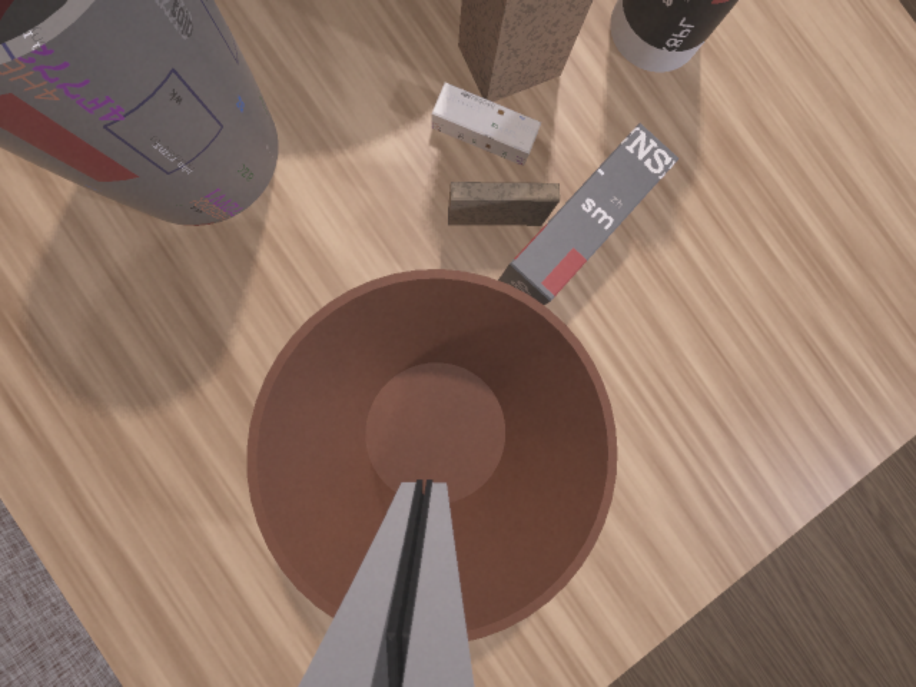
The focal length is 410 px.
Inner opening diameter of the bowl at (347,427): 13.4cm
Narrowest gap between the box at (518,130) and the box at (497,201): 2.5cm
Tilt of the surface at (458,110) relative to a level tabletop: 0°
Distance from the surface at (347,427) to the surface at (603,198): 15.5cm
